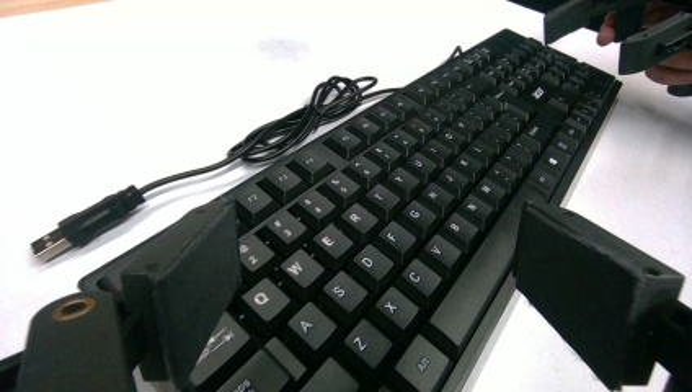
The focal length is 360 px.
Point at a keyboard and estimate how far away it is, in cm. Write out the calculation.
Location: (377, 216)
Endpoints: (271, 165), (511, 292)
Apparent size = √((511 - 271)² + (292 - 165)²) = 272 px
Actual size ≈ 12.9 cm
Distance from the camera = focal length × actual size / apparent size = 360 × 12.9 / 272 = 17.1 cm
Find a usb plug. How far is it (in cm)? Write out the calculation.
Location: (82, 226)
Endpoints: (81, 213), (95, 237)
Apparent size = √((95 - 81)² + (237 - 213)²) = 28 px
Actual size ≈ 1.2 cm
Distance from the camera = focal length × actual size / apparent size = 360 × 1.2 / 28 = 15.4 cm
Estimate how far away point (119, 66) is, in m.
0.258
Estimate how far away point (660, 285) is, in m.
0.062
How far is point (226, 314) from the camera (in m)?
0.127
